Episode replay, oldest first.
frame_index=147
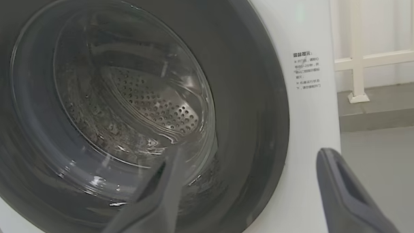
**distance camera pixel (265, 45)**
Around 34.9 cm.

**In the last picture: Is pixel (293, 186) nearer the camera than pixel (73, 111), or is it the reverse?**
It looks like pixel (293, 186) is nearer.

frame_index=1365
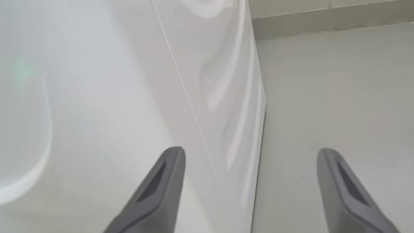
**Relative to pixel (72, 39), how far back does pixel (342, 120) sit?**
44.9 cm farther.

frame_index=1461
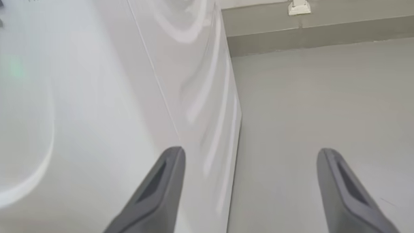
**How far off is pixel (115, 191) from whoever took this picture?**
I'd estimate 37.5 cm.

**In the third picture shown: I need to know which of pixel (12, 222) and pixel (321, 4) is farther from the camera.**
Pixel (321, 4) is further.

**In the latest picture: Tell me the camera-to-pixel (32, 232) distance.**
Its depth is about 45.6 cm.

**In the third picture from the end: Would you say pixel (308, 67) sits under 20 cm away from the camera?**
no

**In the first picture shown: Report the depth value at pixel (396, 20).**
It's 119.6 cm away.

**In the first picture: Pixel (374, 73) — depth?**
I'd estimate 133.1 cm.

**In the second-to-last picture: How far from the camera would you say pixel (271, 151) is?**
The camera is 65.8 cm from pixel (271, 151).

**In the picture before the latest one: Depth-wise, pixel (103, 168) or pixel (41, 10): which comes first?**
The nearer one is pixel (41, 10).

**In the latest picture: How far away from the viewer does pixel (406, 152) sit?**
Close to 62.8 cm.

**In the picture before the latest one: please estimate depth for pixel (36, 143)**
Maybe 32.6 cm.

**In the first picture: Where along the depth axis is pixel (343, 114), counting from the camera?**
Roughly 120.5 cm.

